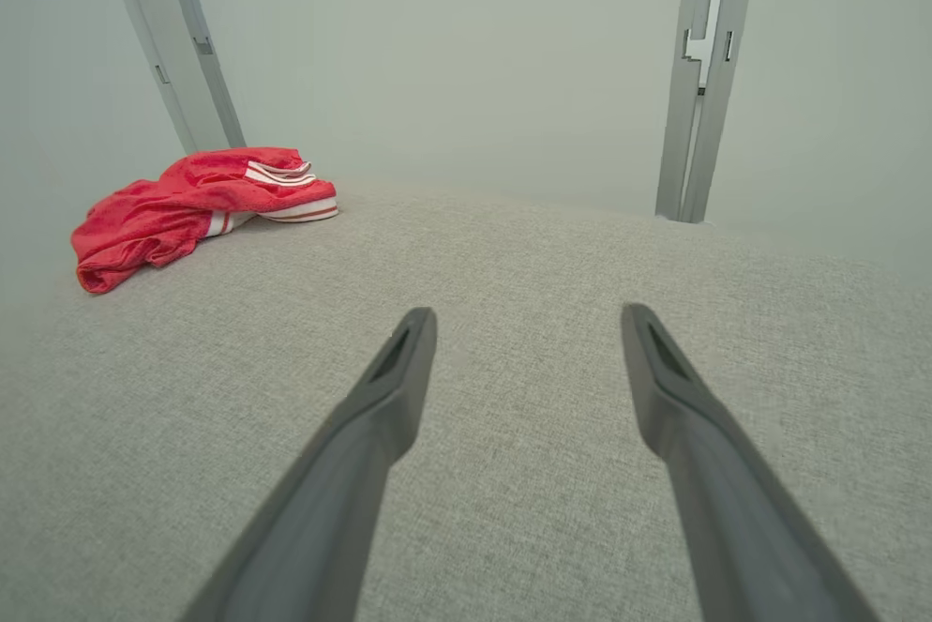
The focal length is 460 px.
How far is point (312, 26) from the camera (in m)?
0.84
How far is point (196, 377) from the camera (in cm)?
27.5
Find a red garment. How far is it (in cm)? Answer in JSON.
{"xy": [222, 187], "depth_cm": 41.7}
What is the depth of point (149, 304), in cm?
34.5
